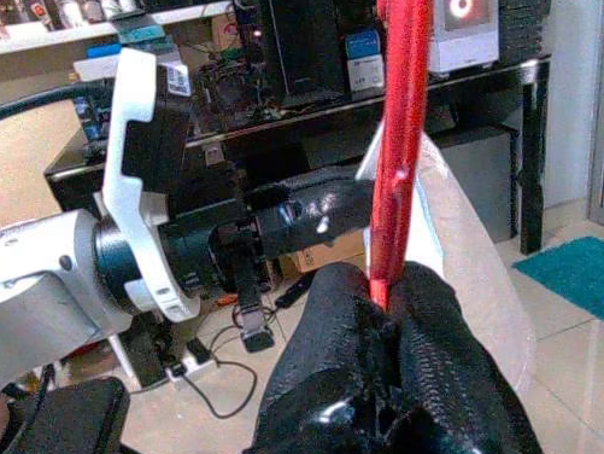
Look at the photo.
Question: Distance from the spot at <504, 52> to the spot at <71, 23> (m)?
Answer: 1.250 meters

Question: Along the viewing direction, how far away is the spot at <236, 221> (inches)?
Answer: 8.7 inches

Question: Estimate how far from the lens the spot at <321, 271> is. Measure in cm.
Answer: 9.4 centimeters

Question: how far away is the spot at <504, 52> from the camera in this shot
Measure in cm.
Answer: 130.9 centimeters

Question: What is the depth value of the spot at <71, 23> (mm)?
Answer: 1468 millimeters

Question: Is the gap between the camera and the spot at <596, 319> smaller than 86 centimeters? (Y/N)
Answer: N

